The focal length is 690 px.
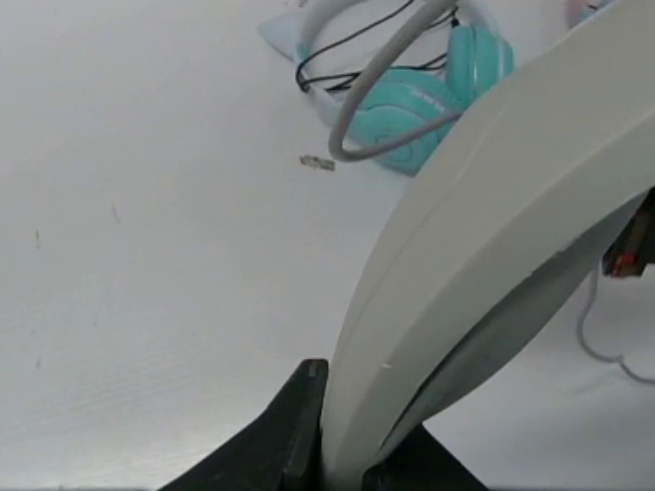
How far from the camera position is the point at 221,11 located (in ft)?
2.160

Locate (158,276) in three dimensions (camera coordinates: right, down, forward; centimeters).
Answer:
(-13.6, 2.6, 56.5)

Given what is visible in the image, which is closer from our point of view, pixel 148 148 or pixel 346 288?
pixel 346 288

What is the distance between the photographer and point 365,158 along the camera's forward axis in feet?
1.953

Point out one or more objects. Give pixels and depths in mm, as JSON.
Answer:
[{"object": "wide headband", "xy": [605, 108], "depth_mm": 68}]

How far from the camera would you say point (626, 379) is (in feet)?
1.768

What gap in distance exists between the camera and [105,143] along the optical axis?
23.91 inches

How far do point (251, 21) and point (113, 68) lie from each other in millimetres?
131

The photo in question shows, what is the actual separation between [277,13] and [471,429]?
0.417 m

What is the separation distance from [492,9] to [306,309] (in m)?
0.349

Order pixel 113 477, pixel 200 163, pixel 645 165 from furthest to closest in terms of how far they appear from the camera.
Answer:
1. pixel 200 163
2. pixel 113 477
3. pixel 645 165

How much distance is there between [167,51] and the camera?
0.642 metres

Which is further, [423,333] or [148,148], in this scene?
[148,148]

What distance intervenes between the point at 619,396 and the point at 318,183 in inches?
12.16

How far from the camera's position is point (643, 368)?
542 millimetres

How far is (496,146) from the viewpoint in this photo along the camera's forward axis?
0.257ft

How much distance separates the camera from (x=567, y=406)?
0.530m

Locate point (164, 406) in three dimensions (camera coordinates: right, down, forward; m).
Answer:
(-0.125, 0.125, 0.528)
